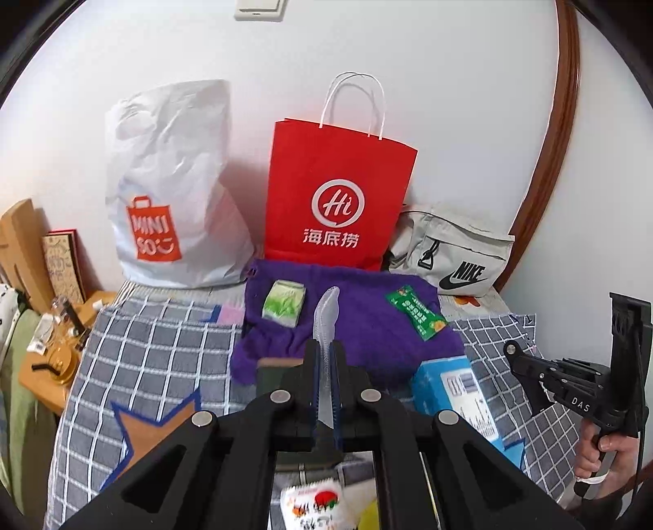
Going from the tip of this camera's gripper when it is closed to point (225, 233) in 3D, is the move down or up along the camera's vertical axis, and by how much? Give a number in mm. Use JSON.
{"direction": "up", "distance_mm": 110}

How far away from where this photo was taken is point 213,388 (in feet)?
0.899

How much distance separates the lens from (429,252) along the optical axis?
1.557 feet

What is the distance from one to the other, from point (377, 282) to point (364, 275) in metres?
0.031

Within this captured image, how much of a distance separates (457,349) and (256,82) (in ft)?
1.889

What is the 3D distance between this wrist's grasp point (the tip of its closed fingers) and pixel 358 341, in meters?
0.258

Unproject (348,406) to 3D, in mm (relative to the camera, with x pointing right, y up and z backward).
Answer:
(8, -39, -72)

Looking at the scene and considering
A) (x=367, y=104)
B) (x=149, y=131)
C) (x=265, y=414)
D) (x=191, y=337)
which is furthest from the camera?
(x=367, y=104)

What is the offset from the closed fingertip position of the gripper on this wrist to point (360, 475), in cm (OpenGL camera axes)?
(4.4, -18.6, -9.3)

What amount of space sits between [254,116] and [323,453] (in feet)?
1.685

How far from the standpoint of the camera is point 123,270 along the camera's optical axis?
358 mm

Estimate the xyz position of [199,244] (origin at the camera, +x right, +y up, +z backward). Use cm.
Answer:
(-17.1, 5.5, -31.6)

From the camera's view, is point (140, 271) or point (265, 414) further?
point (140, 271)

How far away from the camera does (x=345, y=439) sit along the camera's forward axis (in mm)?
63

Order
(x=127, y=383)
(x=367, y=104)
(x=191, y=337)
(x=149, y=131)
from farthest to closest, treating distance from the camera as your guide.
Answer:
(x=367, y=104) > (x=191, y=337) > (x=127, y=383) > (x=149, y=131)

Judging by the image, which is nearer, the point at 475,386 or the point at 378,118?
the point at 475,386

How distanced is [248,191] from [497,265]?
0.593 meters

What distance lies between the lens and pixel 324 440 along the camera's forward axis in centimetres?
19.9

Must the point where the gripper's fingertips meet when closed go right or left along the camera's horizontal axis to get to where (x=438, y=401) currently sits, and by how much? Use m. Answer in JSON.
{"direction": "right", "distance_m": 0.141}

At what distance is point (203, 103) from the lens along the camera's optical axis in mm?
209

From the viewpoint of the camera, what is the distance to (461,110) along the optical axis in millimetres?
394

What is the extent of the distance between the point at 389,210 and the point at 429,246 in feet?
0.425

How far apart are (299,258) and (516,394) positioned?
49.0 cm

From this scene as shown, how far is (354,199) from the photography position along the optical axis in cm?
38.7

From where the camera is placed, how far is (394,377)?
0.314m

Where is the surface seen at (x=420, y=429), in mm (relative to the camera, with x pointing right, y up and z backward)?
(30, -45, -63)

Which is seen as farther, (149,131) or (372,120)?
(372,120)
